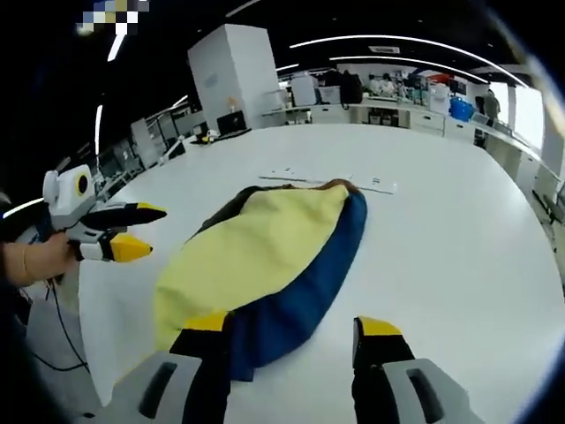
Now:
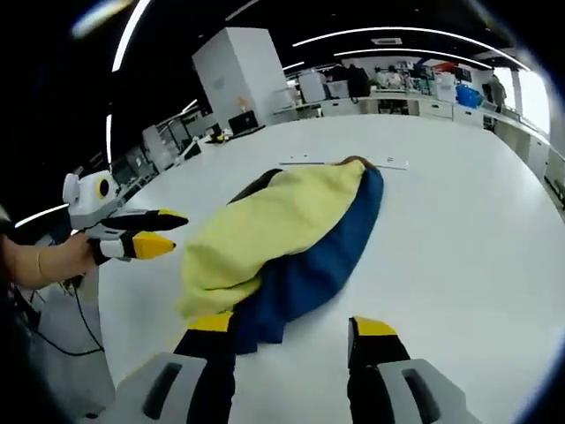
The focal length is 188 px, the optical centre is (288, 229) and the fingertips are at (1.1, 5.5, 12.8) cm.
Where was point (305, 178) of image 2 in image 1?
[283, 205]
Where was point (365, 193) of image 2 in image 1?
[346, 221]
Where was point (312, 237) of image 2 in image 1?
[286, 275]
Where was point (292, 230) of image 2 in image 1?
[266, 267]
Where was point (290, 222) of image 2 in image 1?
[263, 258]
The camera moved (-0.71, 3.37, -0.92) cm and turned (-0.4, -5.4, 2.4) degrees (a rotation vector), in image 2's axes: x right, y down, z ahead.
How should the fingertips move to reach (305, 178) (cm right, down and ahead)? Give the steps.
Match in image 1: (283, 205)
Lens distortion: small
With the camera's turn undone = (283, 205) rotated by (0.4, 5.4, -2.4) degrees = (300, 203)
Parallax in y = 203 - 178 = 25 px
Pixels from centre = 203 - 229 = -26 px
Depth = (focal length * move down - pixels from centre * move ahead) / parallax = (188 * 3.37 - (-26) * (-0.92)) / 25 = (633.56 - 23.92) / 25 = 609.64 / 25 = 24.4 cm
Right of the camera ≈ 2.3 cm
Down from the camera ≈ -6.8 cm
Offset = (right, down, depth) - fingertips = (2.3, -6.8, 24.4) - (1.1, 5.5, 12.8) = (1.2, -12.3, 11.6) cm
Is that point where the fingertips would close? no
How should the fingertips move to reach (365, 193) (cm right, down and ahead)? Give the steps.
Match in image 1: (346, 221)
Lens distortion: too large to triangulate
Estimated depth ≈ 23.7 cm
Right of the camera ≈ 10.4 cm
Down from the camera ≈ -5.0 cm
Offset = (right, down, depth) - fingertips = (10.4, -5.0, 23.7) - (1.1, 5.5, 12.8) = (9.3, -10.5, 10.9) cm
Is that point where the fingertips would close? no
